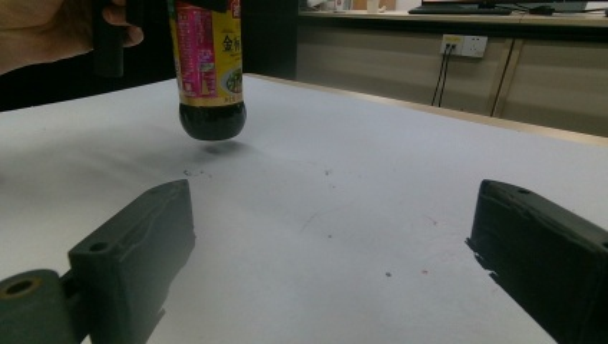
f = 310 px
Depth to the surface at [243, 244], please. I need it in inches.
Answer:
around 8.2 in
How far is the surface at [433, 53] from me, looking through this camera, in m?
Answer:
around 1.369 m
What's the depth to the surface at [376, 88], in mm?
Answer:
around 1591 mm
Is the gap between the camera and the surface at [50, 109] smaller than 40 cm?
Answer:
no
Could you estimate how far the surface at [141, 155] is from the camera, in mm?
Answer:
around 326 mm
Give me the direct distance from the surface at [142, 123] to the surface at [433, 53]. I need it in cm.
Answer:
around 132.3 cm
